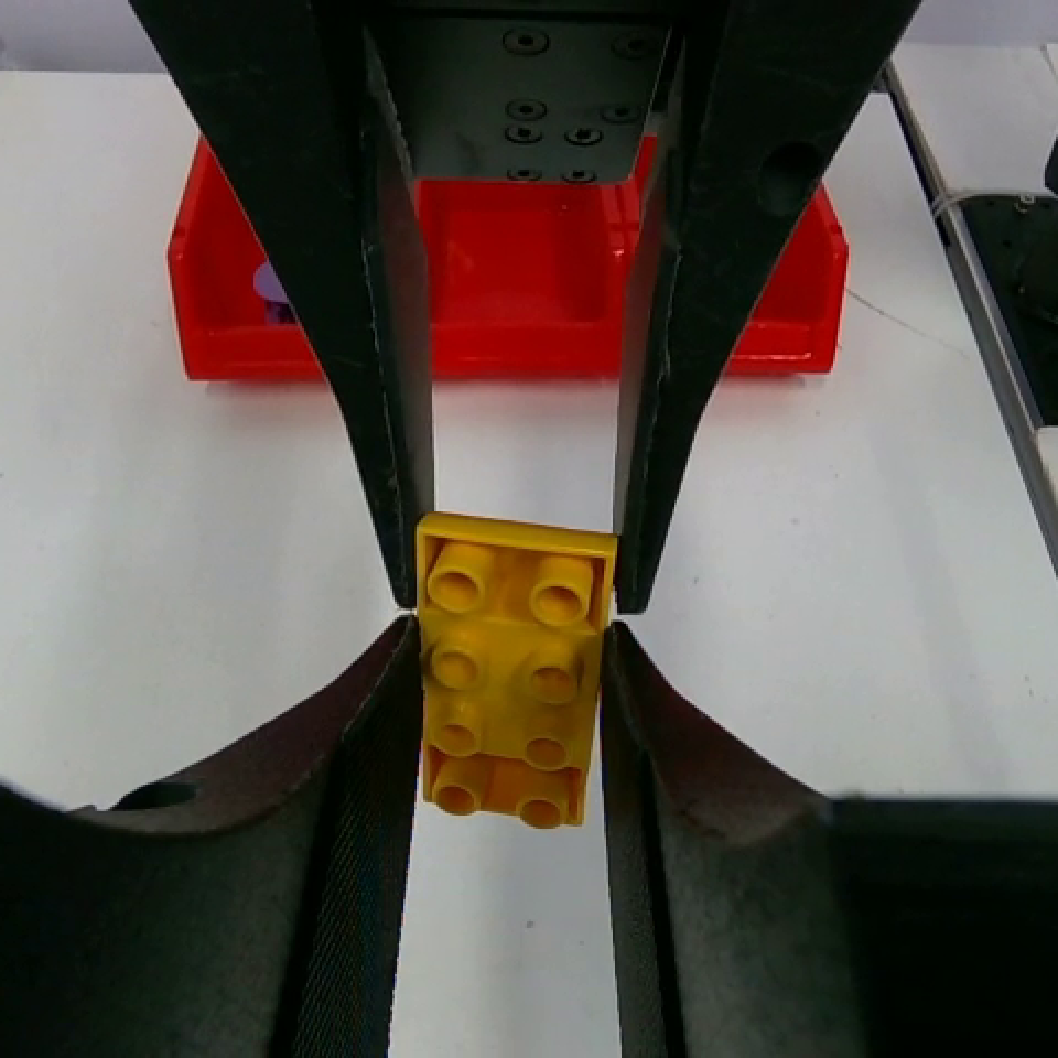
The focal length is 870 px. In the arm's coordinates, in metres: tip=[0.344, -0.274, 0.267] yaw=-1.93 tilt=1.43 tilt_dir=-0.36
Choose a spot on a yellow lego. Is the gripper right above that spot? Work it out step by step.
Yellow lego: at (514, 596)
Where the gripper would land: (513, 636)
Gap right in the image ≈ 0.001 m
Gap up in the image ≈ 0.001 m
Image right, in the arm's axes = (cos(yaw), sin(yaw)) = (cos(-1.93), sin(-1.93)) = (-0.352, -0.936)
Image up, in the arm's axes = (-sin(yaw), cos(yaw)) = (0.936, -0.352)
Move = gap right × image right + gap up × image up = 0.001 × (-0.352, -0.936) + 0.001 × (0.936, -0.352) = (0.001, -0.001) m
Goal = tip + move = (0.344, -0.274) + (0.001, -0.001) = (0.345, -0.275) m
Length of the move = √(0.001² + (-0.001)²) = 0.001 m
Lined up (within 0.02 m)? 0.001 < 0.02, so yes
